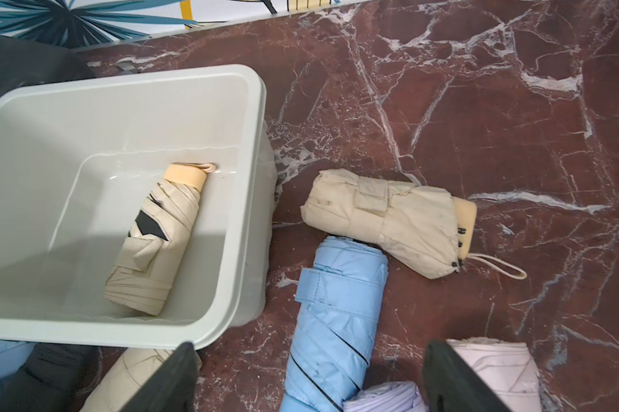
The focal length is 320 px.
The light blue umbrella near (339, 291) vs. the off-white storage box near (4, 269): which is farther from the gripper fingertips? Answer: off-white storage box
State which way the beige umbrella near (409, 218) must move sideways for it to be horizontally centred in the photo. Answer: left
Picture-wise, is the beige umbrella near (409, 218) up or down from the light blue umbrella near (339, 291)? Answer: up
